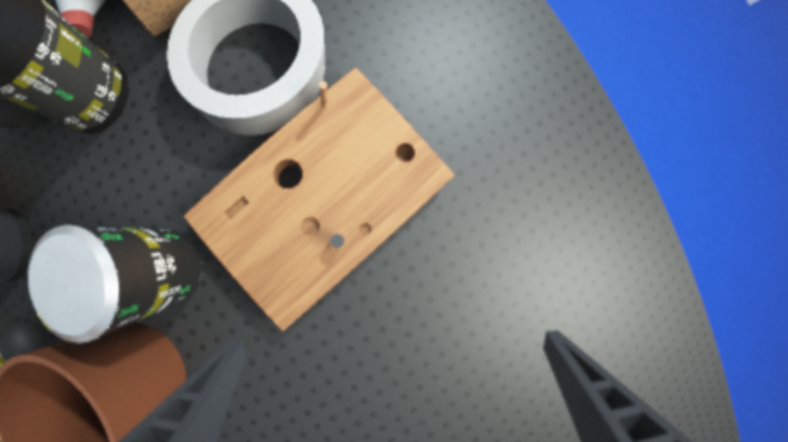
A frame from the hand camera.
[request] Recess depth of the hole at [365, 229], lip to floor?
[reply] Approx. 0.004m
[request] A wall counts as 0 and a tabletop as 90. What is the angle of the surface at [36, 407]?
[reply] Approx. 2°
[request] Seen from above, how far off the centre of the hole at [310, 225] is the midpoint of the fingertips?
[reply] Approx. 0.049m
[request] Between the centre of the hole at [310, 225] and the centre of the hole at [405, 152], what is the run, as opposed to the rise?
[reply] Approx. 0.077m
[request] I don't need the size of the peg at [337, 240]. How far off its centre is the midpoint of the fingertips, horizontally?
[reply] Approx. 0.032m
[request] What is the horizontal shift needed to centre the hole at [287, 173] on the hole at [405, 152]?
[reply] Approx. 0.077m
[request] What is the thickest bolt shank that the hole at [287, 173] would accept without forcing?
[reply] Approx. 0.020m
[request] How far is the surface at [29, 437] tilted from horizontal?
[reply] Approx. 88°
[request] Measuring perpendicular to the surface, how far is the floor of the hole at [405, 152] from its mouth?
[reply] Approx. 0.013m
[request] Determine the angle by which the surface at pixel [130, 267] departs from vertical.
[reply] Approx. 0°
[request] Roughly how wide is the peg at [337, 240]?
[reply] Approx. 0.008m
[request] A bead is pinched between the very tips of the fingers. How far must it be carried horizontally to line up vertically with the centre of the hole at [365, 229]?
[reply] Approx. 0.036m
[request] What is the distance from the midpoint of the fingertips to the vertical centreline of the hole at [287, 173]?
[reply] Approx. 0.084m
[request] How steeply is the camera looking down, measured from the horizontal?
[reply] Approx. 82°
